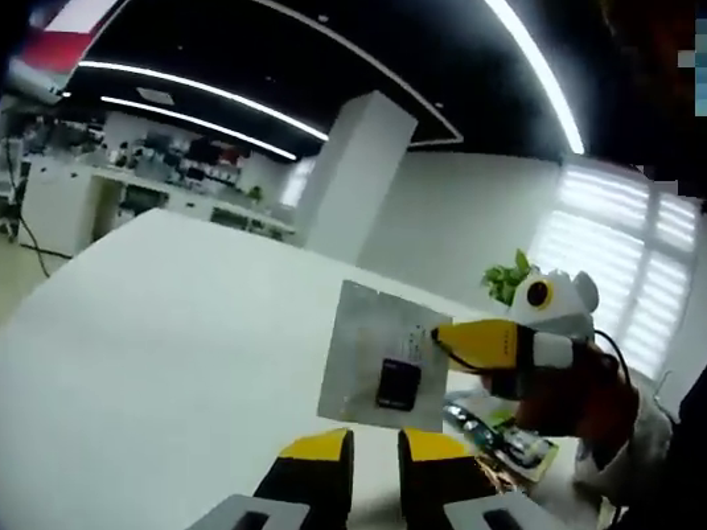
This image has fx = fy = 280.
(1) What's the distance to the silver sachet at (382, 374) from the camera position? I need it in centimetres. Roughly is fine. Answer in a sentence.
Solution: Measured from the camera, the silver sachet at (382, 374) is 12 cm away.
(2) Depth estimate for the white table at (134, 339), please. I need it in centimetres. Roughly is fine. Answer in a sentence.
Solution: The white table at (134, 339) has a depth from the camera of 16 cm.
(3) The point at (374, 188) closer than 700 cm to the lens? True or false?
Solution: true
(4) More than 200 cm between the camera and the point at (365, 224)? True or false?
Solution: true
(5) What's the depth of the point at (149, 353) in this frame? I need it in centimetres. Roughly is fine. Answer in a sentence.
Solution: The estimated depth of the point at (149, 353) from the camera is 16 cm.
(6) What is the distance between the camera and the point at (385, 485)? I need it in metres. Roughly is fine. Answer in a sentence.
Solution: The point at (385, 485) sits 0.13 m from the camera.
